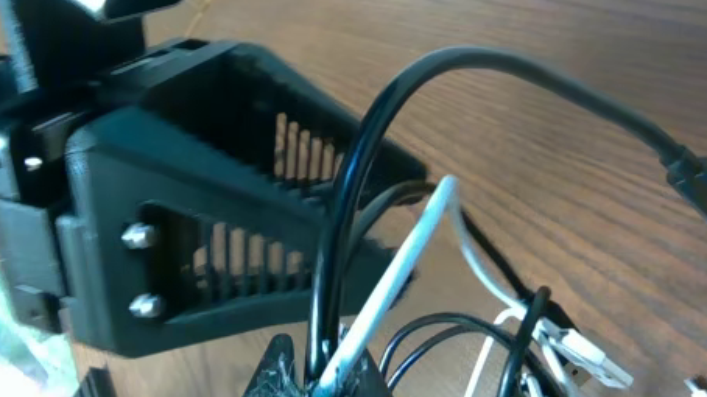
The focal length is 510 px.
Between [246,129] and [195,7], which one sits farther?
[195,7]

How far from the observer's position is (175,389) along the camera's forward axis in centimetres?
53.2

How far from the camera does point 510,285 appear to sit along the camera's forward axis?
1.106 feet

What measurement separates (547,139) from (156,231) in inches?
12.00

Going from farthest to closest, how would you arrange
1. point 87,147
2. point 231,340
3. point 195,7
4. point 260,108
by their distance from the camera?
point 195,7
point 231,340
point 260,108
point 87,147

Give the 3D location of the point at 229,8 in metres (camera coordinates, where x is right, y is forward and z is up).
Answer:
(-0.205, 0.818, 0.313)

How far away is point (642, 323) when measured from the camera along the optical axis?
283mm

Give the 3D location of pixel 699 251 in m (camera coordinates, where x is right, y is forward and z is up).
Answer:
(0.180, 0.280, -0.028)

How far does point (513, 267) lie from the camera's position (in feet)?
1.118

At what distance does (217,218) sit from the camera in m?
0.117

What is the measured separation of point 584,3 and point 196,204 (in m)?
0.366

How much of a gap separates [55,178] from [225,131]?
6.3cm

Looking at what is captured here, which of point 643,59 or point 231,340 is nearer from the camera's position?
point 643,59

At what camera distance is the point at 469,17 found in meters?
0.453

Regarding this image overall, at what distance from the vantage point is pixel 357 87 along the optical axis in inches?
20.47

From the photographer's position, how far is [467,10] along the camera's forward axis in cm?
45.8

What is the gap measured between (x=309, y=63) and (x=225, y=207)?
1.666 feet

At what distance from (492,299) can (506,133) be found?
0.407 ft

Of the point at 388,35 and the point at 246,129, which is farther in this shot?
the point at 388,35

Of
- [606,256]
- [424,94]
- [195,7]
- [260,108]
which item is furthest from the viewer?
[195,7]

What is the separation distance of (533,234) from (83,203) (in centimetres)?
29.2

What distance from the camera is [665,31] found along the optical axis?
0.337 m

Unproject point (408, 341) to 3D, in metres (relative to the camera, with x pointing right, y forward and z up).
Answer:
(0.039, 0.369, -0.103)
